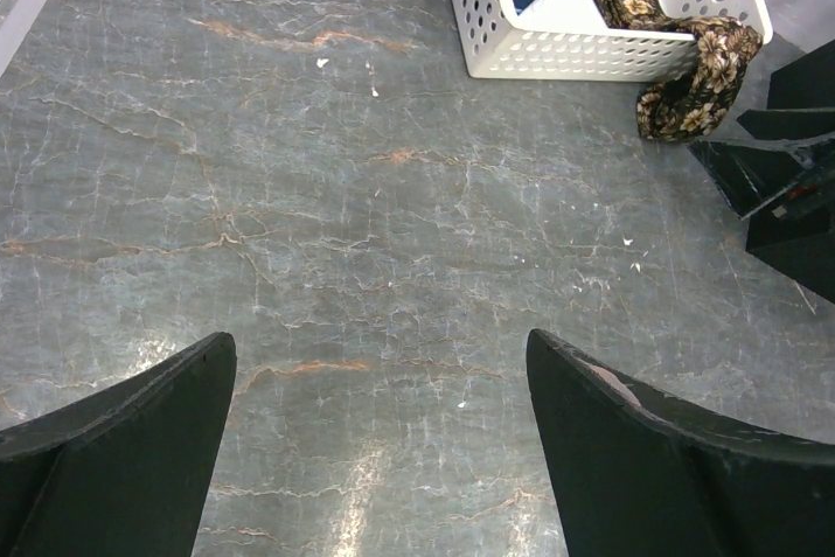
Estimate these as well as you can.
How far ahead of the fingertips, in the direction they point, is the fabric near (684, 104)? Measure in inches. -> Approx. 12.7 in.
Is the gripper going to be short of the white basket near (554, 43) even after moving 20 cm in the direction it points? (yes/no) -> yes
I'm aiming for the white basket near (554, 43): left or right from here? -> Easy: right.
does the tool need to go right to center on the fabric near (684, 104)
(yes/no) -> yes
